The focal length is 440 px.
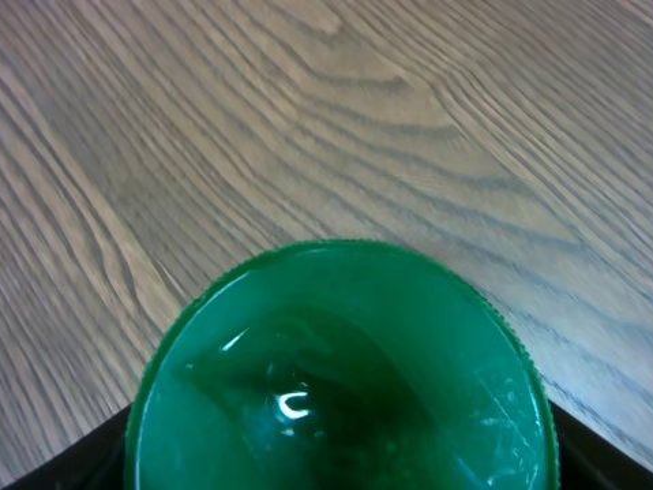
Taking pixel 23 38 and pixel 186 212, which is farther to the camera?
pixel 23 38

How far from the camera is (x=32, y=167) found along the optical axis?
0.19 metres

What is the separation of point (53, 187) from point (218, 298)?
5.99 inches

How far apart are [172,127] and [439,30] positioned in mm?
118

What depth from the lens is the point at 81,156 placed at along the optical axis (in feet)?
0.62

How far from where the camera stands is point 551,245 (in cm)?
15.3

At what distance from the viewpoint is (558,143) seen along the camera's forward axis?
16.2cm

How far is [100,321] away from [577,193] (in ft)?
0.60

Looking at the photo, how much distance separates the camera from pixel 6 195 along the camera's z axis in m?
0.19

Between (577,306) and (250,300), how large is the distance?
0.12m

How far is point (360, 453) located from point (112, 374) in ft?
0.41

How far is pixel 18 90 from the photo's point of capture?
0.20 meters

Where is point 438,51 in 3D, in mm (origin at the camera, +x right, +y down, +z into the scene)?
(47, -80, 180)

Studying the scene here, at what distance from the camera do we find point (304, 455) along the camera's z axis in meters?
0.07

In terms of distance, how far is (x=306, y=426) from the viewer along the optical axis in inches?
2.63

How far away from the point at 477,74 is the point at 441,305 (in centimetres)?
14.0

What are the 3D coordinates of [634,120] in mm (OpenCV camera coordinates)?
(118, -48, 160)

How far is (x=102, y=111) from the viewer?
193mm

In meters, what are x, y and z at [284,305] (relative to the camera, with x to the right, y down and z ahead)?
(-0.006, 0.009, 0.069)

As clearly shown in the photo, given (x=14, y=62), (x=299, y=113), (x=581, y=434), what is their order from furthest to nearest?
(x=14, y=62) → (x=299, y=113) → (x=581, y=434)

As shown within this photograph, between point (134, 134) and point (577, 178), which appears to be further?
point (134, 134)

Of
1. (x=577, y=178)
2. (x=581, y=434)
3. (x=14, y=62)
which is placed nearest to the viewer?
(x=581, y=434)
